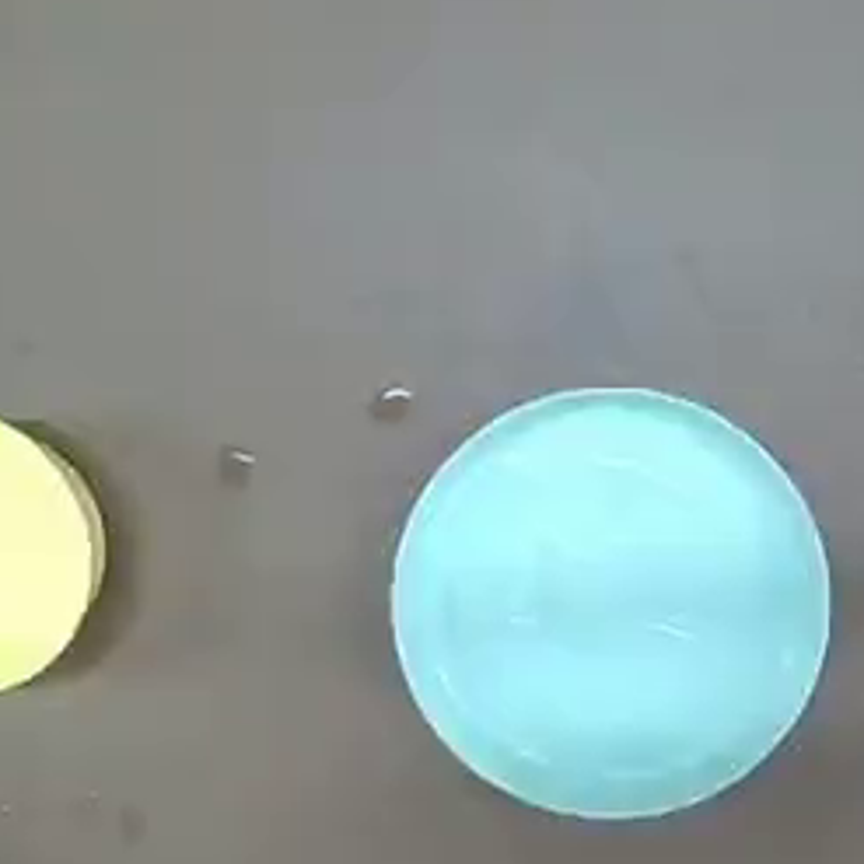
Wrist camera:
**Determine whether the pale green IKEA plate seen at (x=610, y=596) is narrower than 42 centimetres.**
Yes.

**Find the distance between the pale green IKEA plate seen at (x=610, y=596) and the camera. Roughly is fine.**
It's about 58 centimetres away.

